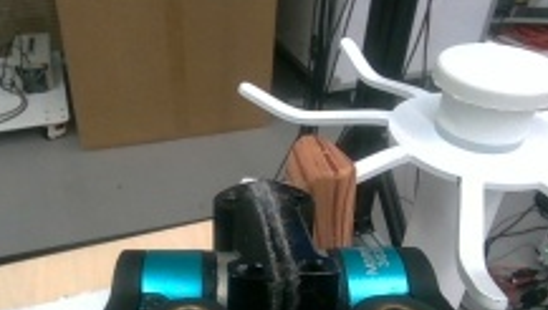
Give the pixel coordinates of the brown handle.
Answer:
(321, 185)

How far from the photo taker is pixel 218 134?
6.832 feet

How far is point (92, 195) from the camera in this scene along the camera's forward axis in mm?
1741

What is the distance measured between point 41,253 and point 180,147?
0.67m

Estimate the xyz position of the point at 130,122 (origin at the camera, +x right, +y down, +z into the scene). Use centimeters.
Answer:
(-52.3, -11.8, 196.0)

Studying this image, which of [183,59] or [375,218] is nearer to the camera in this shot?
[375,218]

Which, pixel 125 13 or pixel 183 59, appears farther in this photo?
pixel 183 59

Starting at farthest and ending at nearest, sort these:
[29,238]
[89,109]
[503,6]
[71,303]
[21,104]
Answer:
[503,6] > [21,104] > [89,109] > [29,238] > [71,303]

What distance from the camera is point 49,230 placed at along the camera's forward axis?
5.219 ft

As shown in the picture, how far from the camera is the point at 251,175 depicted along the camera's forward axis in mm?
1895

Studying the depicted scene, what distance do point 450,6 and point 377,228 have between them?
1.06 metres

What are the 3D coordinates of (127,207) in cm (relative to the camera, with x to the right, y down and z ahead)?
(-46.7, 16.8, 169.7)

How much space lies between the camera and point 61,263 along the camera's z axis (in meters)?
0.67

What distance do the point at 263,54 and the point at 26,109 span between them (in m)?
0.92

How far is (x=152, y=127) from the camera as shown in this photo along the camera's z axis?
2004 millimetres

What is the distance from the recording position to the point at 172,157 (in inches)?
76.70

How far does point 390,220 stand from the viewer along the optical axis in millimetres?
1514

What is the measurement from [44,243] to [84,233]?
12.2 centimetres
